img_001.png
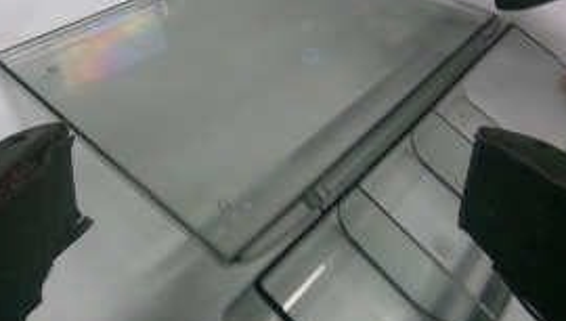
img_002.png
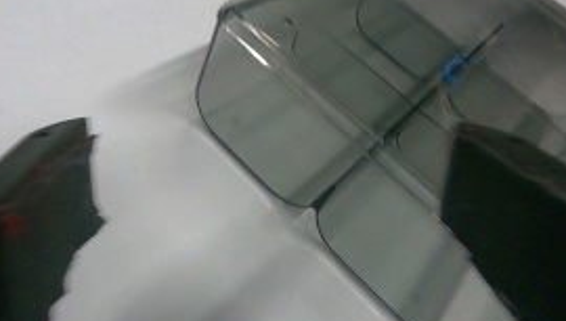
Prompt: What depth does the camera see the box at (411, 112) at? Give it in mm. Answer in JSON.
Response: {"answer_mm": 218}

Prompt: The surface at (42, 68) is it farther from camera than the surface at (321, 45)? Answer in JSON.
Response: {"answer": false}

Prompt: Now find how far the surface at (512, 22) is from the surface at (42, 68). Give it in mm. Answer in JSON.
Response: {"answer_mm": 237}

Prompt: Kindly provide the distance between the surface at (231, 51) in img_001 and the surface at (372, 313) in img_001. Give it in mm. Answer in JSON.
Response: {"answer_mm": 123}

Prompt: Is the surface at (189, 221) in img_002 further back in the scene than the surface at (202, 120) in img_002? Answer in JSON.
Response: {"answer": false}

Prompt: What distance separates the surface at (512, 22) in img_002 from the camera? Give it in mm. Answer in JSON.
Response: {"answer_mm": 256}

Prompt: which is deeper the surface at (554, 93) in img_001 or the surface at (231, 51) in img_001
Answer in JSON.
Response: {"answer": "surface at (554, 93) in img_001"}

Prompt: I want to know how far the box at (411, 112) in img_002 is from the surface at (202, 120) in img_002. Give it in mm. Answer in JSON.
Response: {"answer_mm": 102}

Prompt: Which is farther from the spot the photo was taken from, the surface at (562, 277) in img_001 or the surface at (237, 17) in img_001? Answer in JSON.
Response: {"answer": "surface at (237, 17) in img_001"}

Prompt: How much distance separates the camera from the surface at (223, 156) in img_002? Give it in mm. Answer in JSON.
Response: {"answer_mm": 164}

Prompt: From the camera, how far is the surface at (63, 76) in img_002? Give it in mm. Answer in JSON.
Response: {"answer_mm": 156}

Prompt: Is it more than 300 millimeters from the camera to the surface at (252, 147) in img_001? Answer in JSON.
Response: {"answer": false}

